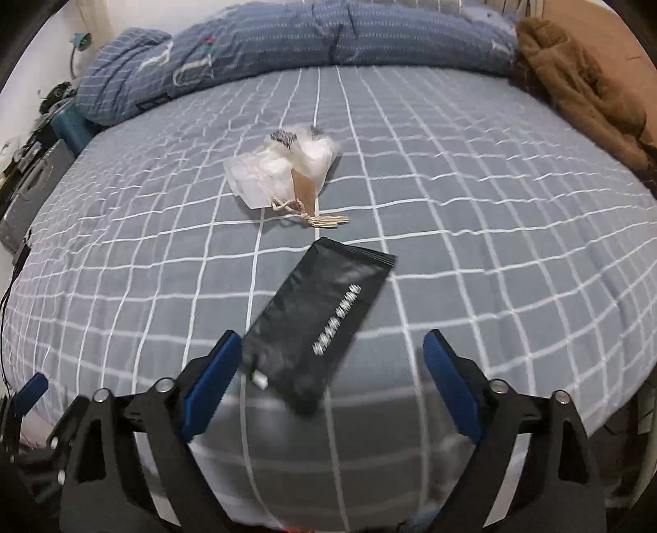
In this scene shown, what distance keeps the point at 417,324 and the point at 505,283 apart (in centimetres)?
8.8

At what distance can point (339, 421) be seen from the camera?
117 mm

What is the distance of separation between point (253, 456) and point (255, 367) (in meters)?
0.054

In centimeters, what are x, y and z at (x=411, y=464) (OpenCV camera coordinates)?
(4.2, 10.9, 10.4)

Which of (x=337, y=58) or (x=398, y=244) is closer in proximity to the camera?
(x=398, y=244)

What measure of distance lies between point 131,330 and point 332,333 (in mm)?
172

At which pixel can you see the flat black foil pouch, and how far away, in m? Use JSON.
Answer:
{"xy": [325, 320], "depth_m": 0.151}

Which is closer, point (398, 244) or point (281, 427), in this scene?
point (281, 427)

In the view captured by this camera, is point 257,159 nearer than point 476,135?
Yes

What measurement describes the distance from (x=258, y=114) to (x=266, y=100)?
3.27 inches

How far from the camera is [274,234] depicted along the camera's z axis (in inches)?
7.90

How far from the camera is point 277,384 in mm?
128

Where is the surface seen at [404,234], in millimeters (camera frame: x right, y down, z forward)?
(54, -26, 190)

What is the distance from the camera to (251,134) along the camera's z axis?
308 mm

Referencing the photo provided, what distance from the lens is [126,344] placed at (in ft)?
0.494

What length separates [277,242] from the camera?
0.196 m

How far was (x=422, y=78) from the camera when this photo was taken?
460mm

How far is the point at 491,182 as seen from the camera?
8.84 inches
